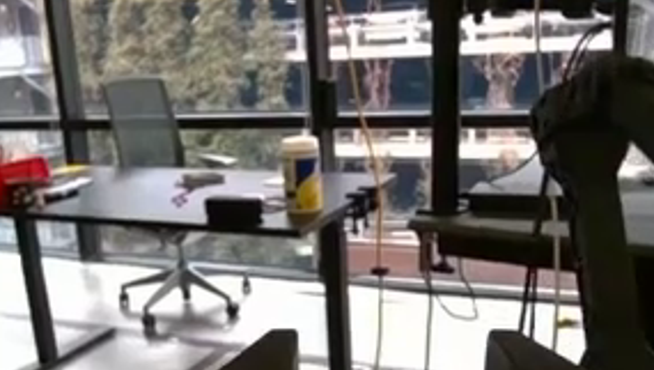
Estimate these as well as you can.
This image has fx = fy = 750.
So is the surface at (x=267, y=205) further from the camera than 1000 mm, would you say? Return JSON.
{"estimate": true}
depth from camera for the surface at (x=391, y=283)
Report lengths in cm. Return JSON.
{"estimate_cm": 343.9}
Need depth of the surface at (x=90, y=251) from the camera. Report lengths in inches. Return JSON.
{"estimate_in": 160.6}
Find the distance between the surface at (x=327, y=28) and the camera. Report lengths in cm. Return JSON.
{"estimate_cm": 345.8}
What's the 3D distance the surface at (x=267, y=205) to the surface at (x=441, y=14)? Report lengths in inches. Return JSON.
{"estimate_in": 42.7}
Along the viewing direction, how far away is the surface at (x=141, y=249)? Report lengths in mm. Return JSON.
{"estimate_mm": 3970}
